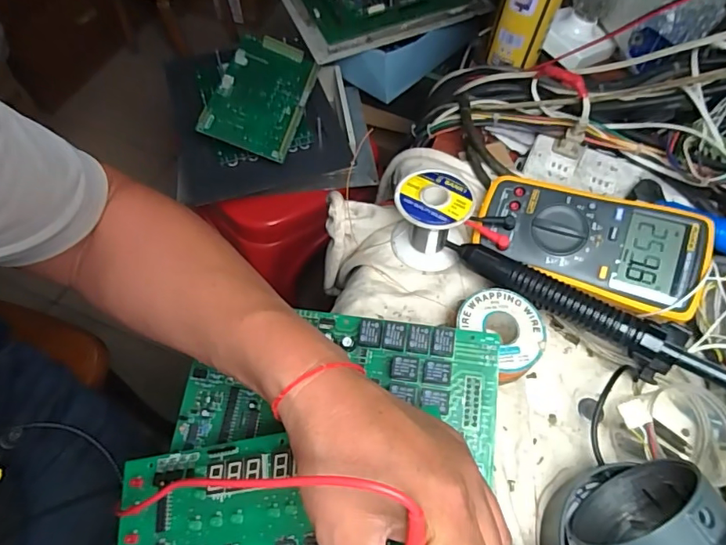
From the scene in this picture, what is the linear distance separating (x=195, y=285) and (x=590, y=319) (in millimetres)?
287

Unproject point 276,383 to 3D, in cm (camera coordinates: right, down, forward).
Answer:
(-4.5, 5.7, 25.0)

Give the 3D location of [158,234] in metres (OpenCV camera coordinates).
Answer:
(-0.132, -0.025, 0.307)

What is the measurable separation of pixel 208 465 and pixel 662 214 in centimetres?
39.6

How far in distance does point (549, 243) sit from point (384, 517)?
10.87 inches

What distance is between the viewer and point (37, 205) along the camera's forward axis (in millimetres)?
261

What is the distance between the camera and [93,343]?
0.640 m

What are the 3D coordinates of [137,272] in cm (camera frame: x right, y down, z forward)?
(-14.3, 0.0, 30.4)

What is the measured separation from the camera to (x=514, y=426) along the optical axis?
1.218 ft

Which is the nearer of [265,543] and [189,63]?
[265,543]

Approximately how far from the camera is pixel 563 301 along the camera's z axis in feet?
1.239

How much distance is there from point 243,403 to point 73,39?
1.365 metres

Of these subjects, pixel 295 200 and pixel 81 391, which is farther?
pixel 295 200

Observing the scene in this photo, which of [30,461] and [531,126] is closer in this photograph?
[30,461]

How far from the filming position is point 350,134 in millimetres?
716

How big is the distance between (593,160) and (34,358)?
609mm

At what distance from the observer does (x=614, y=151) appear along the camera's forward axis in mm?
504

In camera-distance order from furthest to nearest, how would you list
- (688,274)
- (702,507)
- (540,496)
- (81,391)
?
(81,391), (688,274), (540,496), (702,507)

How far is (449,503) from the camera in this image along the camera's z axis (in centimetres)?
20.9

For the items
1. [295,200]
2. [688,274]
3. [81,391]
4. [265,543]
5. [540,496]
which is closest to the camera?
[265,543]

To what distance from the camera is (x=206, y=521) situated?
30.7cm

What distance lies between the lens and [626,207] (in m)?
0.404

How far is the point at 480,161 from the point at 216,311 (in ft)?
1.049
